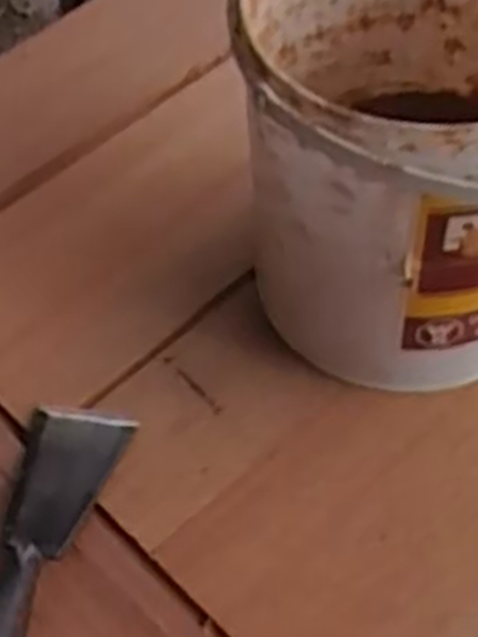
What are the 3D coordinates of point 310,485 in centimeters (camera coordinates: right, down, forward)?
(3.8, 8.8, 54.3)

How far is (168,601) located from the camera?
51.1cm

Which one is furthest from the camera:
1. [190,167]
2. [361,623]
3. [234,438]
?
[190,167]

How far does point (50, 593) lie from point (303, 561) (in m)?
0.127

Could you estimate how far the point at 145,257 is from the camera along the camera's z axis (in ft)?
2.105

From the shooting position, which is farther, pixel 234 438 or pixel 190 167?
pixel 190 167

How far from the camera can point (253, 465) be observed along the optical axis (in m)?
0.551

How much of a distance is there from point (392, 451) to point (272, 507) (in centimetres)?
7.2

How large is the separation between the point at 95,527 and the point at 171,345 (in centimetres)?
12.2

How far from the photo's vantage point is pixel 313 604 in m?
0.508

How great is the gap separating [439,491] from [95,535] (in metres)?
0.180

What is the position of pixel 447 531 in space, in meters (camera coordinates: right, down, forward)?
(0.106, 0.109, 0.525)

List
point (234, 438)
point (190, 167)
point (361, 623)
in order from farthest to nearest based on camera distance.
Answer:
point (190, 167) → point (234, 438) → point (361, 623)

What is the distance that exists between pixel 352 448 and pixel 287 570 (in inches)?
3.01

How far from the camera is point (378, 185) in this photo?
0.453 metres

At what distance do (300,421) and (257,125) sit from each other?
0.552ft

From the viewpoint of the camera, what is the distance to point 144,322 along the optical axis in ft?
2.028

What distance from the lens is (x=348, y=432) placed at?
560 mm

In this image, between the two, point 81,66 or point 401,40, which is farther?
point 81,66

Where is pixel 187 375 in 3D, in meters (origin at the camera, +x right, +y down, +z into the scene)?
(-0.029, 0.032, 0.588)

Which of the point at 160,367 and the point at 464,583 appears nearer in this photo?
the point at 464,583

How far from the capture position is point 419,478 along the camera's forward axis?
1.782ft

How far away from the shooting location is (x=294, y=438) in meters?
0.560
